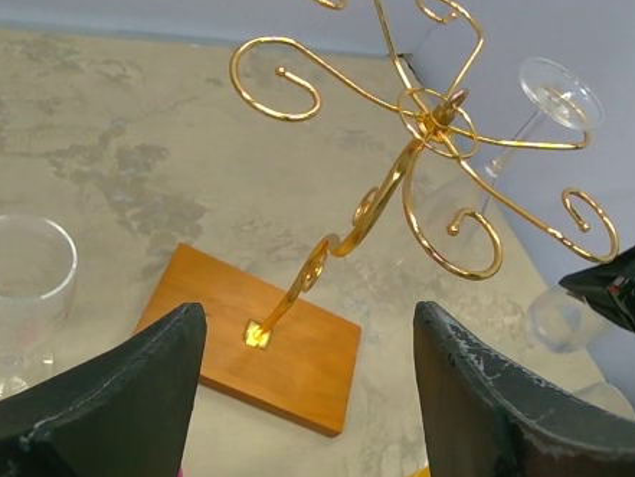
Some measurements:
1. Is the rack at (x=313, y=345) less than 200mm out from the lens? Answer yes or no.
No
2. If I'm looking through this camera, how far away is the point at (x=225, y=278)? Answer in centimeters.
The point at (x=225, y=278) sits about 56.2cm away.
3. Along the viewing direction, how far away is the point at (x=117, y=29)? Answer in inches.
About 28.6in.
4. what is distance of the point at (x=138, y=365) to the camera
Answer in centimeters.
It's about 9.9cm away.
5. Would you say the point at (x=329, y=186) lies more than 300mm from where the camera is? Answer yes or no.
Yes
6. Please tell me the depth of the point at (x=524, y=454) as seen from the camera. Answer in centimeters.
I'd estimate 6.3cm.
